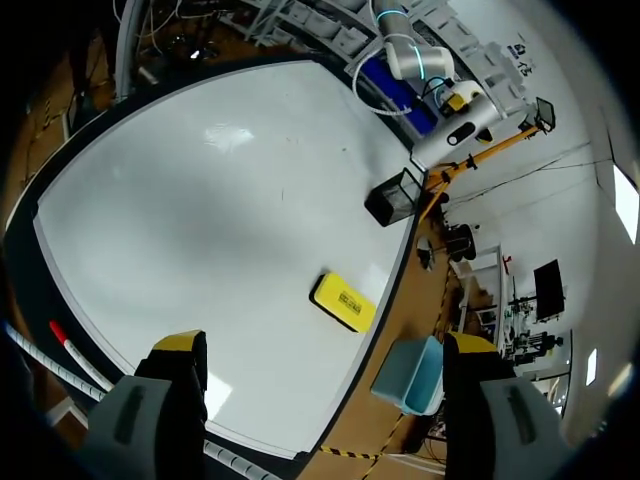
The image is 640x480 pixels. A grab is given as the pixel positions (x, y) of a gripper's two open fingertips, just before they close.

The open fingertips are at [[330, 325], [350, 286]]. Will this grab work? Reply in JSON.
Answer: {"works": true}

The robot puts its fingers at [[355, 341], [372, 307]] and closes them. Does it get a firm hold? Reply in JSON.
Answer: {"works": false, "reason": "off_balance"}

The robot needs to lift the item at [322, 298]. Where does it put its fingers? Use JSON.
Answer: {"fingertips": [[326, 326], [348, 281]]}

